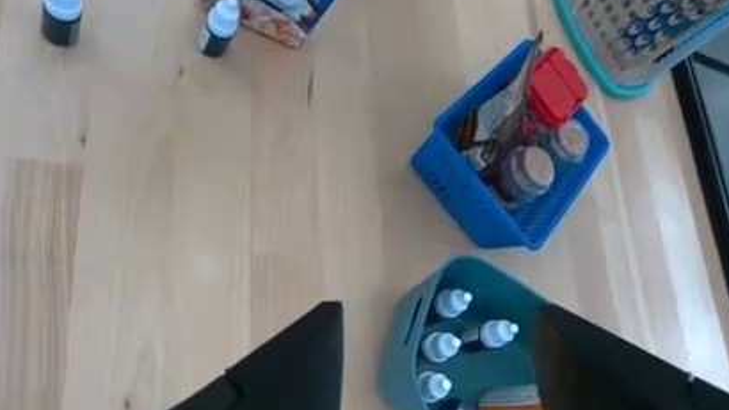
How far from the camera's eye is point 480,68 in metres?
0.517

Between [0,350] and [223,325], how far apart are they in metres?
0.106

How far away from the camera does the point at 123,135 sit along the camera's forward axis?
0.341 meters

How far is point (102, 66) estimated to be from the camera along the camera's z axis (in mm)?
349

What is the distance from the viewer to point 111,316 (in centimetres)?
30.4

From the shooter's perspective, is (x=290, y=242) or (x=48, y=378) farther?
(x=290, y=242)

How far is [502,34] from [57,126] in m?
0.391

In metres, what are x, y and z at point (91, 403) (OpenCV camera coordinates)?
(-0.135, 0.099, 0.286)

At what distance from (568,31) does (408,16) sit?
0.206 meters

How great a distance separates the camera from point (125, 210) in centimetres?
32.7

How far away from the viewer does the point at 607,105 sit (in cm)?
59.8

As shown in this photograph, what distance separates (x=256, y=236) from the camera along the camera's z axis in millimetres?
359

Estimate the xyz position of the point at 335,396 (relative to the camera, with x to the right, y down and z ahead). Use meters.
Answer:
(-0.005, 0.031, 0.093)

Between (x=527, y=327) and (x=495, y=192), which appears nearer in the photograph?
(x=527, y=327)

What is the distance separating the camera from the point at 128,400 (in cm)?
29.4

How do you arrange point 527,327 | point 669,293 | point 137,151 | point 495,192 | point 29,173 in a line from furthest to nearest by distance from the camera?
point 669,293
point 495,192
point 527,327
point 137,151
point 29,173

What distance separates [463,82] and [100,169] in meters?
0.301

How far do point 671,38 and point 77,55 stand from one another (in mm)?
506

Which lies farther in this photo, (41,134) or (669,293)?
(669,293)

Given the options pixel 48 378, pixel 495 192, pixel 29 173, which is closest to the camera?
pixel 48 378

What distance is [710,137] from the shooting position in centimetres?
65.6

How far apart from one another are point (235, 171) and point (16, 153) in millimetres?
116

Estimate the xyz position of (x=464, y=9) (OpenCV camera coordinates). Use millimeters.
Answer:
(92, -178, 533)
